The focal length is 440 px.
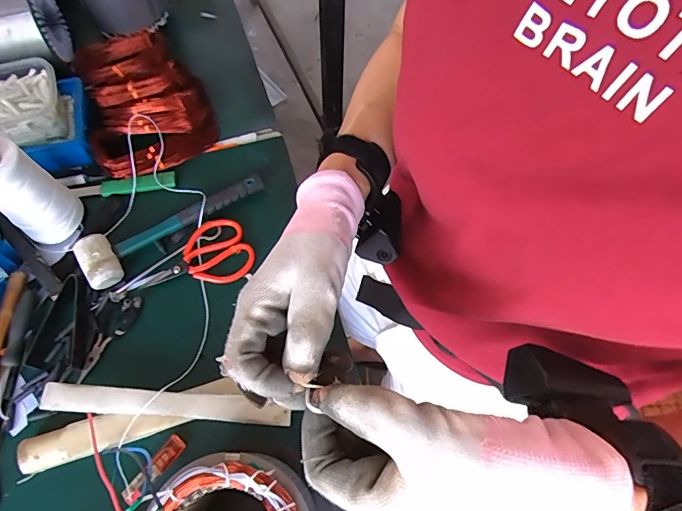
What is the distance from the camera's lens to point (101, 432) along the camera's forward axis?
0.50 m

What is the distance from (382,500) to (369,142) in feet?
0.80

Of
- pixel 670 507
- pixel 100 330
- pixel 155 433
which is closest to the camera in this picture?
pixel 670 507

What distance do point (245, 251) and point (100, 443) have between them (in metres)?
0.30

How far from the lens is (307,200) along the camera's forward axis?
11.72 inches

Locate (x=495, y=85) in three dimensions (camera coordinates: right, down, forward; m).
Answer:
(0.068, -0.076, 0.201)

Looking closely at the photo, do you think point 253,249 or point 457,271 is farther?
point 253,249

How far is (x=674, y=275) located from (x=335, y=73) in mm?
1130

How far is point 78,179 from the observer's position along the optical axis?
2.108 feet

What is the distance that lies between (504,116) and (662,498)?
0.18 metres

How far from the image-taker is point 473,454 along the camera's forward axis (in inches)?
7.96

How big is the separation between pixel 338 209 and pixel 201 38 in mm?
687

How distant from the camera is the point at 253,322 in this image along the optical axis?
0.812 feet

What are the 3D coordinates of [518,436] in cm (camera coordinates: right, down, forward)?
(8.2, 8.5, 21.3)

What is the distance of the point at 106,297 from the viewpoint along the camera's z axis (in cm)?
58.1

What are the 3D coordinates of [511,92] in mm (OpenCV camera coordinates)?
(73, -71, 197)

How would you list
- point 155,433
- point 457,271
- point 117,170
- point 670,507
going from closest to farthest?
point 670,507 → point 457,271 → point 155,433 → point 117,170

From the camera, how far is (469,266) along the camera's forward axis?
0.26 m

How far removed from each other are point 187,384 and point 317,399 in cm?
35.8

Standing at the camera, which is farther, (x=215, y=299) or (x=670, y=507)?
(x=215, y=299)

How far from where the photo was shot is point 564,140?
0.19 meters

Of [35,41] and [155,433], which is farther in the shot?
[35,41]

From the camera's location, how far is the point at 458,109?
0.725 ft
